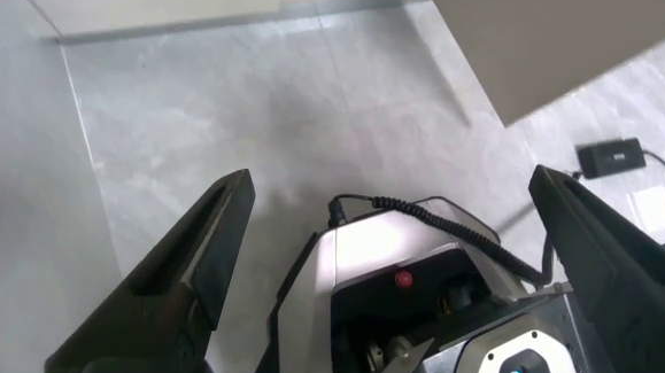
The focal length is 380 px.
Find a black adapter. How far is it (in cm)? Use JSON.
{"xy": [608, 157], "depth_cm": 109.8}
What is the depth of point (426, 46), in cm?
102.3
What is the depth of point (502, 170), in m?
1.047
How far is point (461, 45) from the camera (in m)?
0.903
